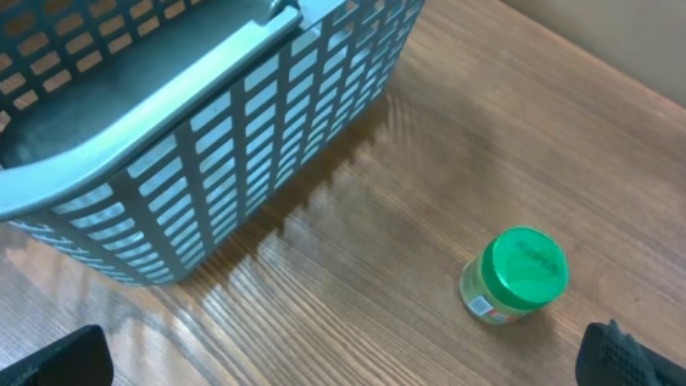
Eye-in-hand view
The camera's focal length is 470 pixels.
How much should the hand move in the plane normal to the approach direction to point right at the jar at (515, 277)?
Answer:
right: 136 millimeters, down: 159 millimeters
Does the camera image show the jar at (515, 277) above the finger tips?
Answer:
yes
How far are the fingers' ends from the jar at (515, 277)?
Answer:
313 millimeters
